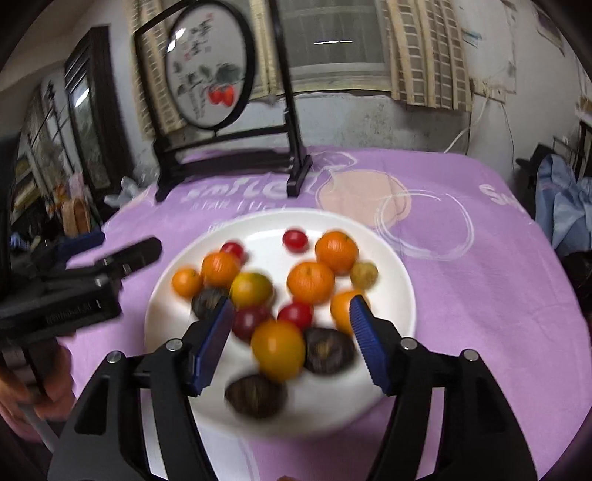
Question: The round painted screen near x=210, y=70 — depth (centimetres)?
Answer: 30.8 cm

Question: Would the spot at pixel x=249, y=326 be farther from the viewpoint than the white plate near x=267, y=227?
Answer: No

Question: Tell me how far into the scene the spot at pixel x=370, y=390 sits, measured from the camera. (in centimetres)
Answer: 11.8 cm

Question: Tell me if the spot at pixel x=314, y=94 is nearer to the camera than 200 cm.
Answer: Yes

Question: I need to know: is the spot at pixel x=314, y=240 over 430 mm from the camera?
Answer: No

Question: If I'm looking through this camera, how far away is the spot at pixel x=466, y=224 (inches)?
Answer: 9.6 in

